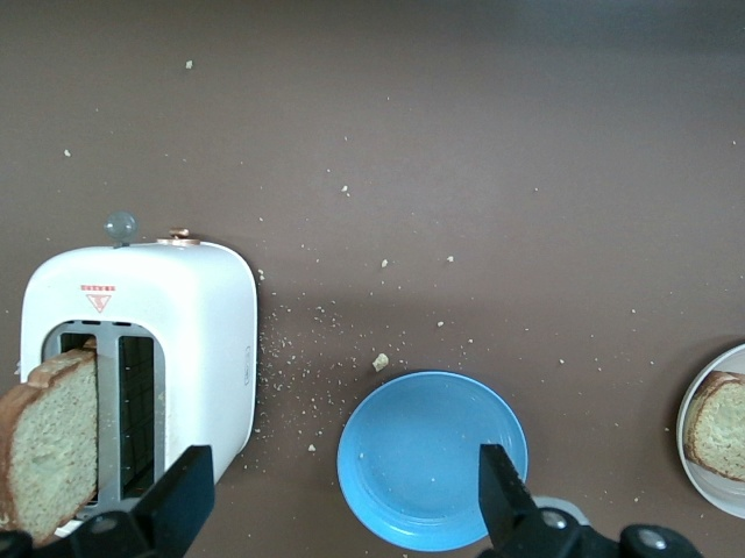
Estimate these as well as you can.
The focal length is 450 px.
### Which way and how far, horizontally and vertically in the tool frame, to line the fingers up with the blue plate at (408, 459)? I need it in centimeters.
It's 4.4 cm right and 15.5 cm down in the gripper's frame.

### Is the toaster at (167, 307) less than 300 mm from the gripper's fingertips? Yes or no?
Yes

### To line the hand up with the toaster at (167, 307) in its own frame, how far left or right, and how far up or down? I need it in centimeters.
To center the toaster at (167, 307) on the tool axis, the gripper moves 13.6 cm left and 3.3 cm up.

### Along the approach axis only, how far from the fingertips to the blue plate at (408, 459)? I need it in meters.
About 0.308 m along the axis.

